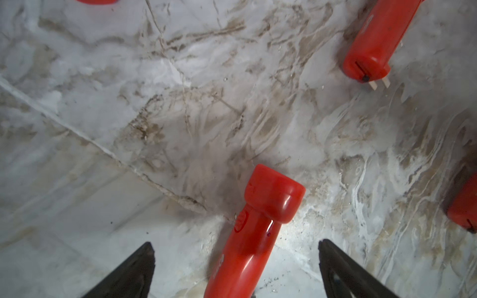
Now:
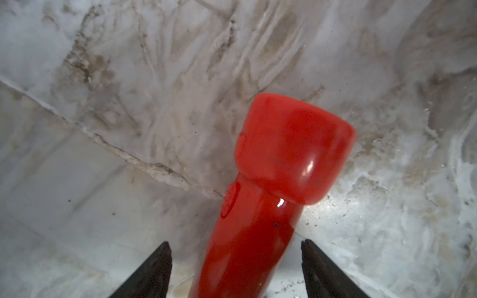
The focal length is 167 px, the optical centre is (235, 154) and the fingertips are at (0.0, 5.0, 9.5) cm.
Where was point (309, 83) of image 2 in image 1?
[283, 154]
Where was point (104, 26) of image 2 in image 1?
[162, 107]
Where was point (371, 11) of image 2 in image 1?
[312, 122]
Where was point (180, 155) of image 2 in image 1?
[203, 191]
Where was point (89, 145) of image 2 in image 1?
[136, 181]
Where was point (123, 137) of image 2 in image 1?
[164, 177]
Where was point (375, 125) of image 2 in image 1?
[316, 180]
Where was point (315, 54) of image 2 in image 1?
[286, 139]
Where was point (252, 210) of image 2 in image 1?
[256, 227]
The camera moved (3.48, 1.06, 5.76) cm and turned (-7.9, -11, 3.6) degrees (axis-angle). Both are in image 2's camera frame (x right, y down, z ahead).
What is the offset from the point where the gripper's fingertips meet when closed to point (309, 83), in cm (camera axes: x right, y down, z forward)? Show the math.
Match in image 1: (283, 154)
Lens distortion: small, but non-square pixels can throw off triangulation
Depth by eye ~ 9.1 cm
Right of the camera ~ 4.1 cm
Down from the camera ~ -3.7 cm
Offset = (right, down, depth) - fingertips = (4.1, -3.7, 9.1) - (0.0, 5.0, 9.5) = (4.1, -8.7, -0.4) cm
Between the fingers? no
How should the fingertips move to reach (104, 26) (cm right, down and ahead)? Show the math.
Match in image 1: (162, 107)
Lens distortion: small
Corrected for the turn = (162, 107) rotated by (7.9, 11, -3.6) degrees = (192, 89)
Shift in x = 192 - 104 = 88 px
Pixels from centre = 192 - 235 = -43 px
Depth = (focal length * move right - pixels from centre * move ahead) / shift = (167 * 3.48 - (-43) * 5.76) / 88 = (581.16 - (-247.68)) / 88 = 828.84 / 88 = 9.4 cm
Right of the camera ~ -7.4 cm
Down from the camera ~ -6.8 cm
Offset = (right, down, depth) - fingertips = (-7.4, -6.8, 9.4) - (0.0, 5.0, 9.5) = (-7.4, -11.8, -0.1) cm
Between the fingers? no
